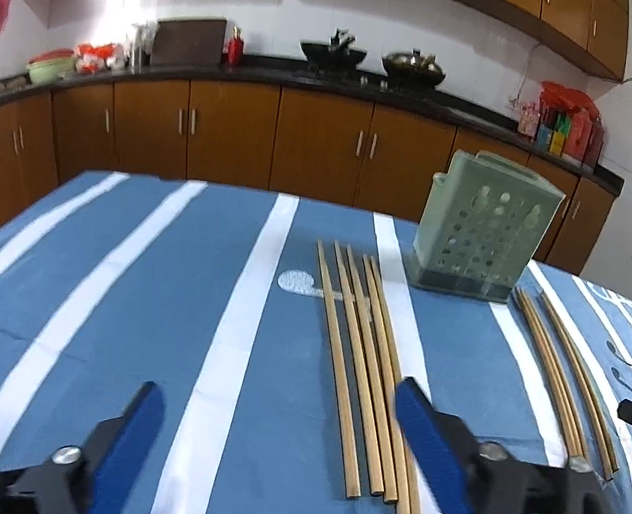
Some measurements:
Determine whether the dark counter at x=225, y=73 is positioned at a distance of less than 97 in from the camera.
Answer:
yes
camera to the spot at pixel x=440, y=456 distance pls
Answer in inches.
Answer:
2.8 in
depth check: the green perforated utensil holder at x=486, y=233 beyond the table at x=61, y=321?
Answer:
yes
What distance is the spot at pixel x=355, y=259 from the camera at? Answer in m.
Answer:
0.360 m
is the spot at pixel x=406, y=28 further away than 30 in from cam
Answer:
yes
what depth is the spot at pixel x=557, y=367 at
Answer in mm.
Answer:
266 mm
